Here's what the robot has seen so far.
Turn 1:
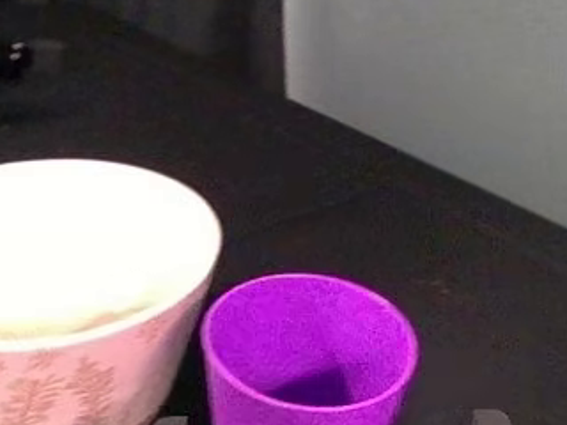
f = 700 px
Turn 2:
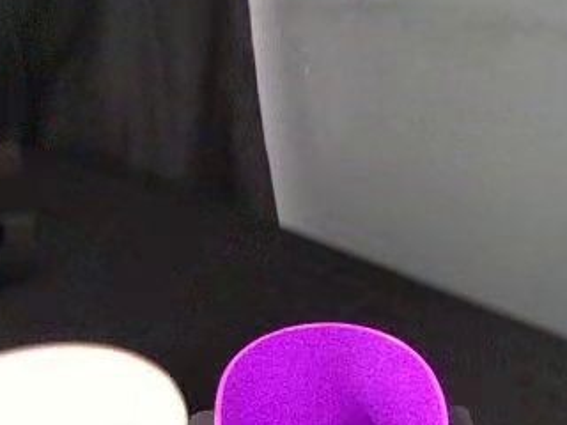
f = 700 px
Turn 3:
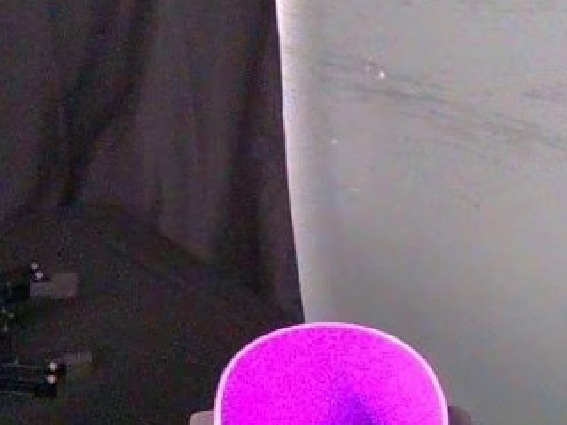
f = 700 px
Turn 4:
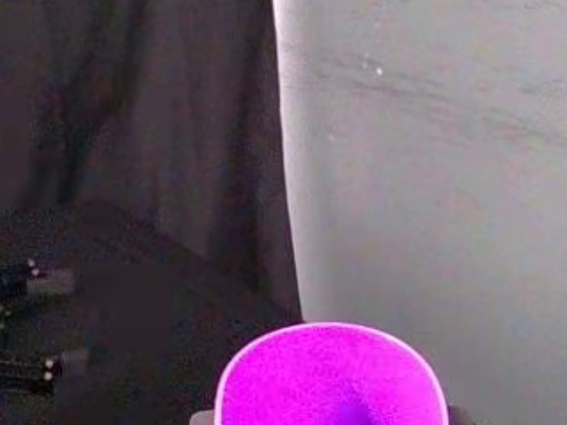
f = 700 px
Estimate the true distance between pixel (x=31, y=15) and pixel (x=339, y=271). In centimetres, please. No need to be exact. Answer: Roughly 57 centimeters in a straight line.
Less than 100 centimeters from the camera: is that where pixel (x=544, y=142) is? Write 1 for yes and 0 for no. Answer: 1
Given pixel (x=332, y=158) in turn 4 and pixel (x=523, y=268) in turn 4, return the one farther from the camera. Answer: Farther: pixel (x=332, y=158) in turn 4
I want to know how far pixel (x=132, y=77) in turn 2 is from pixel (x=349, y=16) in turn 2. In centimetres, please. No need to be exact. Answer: Approximately 31 centimeters.
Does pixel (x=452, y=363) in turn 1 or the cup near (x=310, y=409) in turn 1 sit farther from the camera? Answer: Pixel (x=452, y=363) in turn 1 is the farther one.
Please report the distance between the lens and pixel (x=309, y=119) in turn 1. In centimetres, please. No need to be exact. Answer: 58 centimeters, roughly.
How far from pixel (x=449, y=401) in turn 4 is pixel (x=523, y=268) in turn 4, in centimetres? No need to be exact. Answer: That's roughly 26 centimeters.
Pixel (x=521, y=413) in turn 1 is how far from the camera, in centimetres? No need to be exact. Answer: 30 centimeters.
